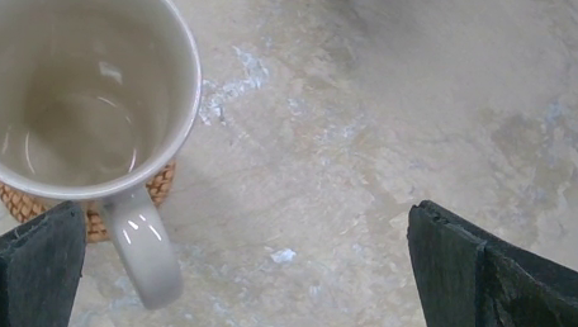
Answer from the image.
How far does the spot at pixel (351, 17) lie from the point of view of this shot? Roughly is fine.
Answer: 16 in
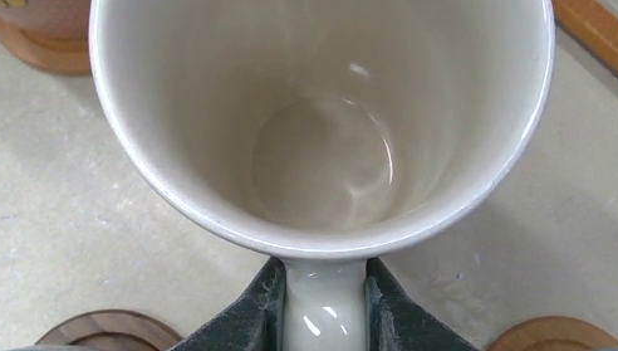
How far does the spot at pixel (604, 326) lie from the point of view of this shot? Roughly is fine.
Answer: 10 in
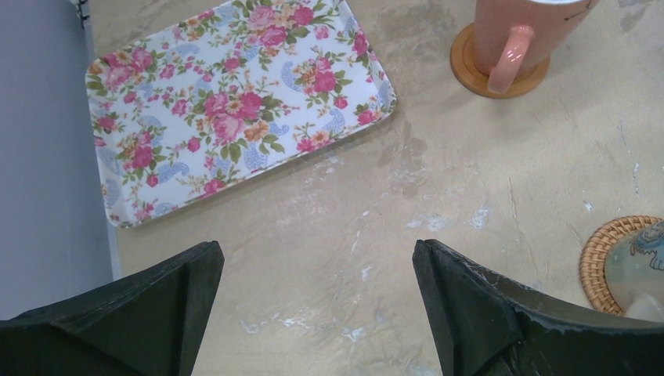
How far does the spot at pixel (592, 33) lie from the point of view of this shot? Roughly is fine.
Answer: 13 in
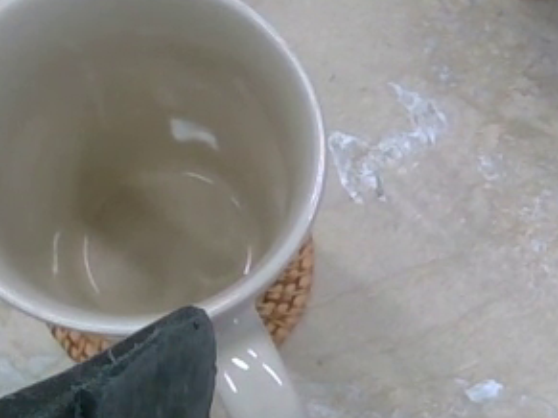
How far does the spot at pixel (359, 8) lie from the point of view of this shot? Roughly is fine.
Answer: 15 in
